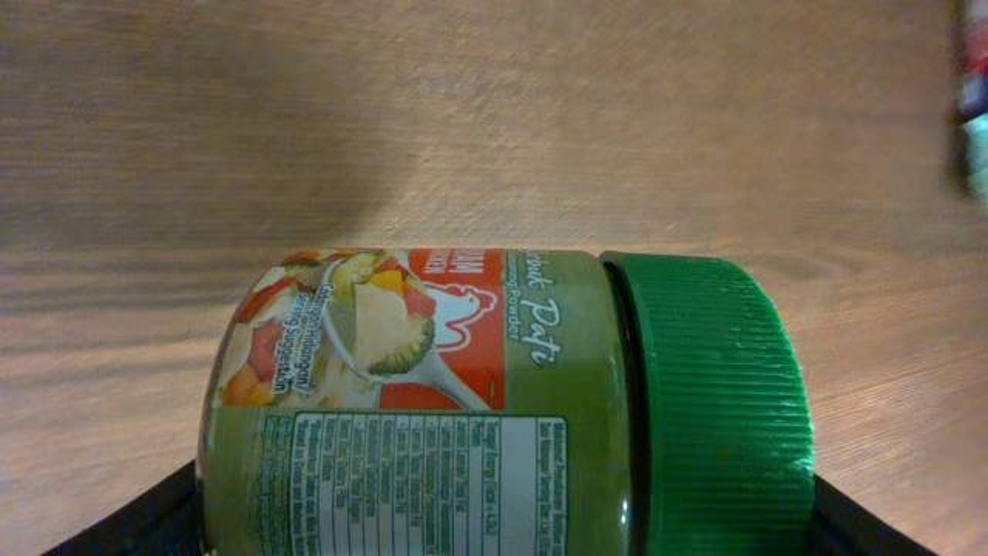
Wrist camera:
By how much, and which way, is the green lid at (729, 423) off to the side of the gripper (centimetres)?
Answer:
Probably 3.3 centimetres to the right.
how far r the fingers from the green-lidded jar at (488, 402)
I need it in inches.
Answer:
Distance is 1.3 inches.
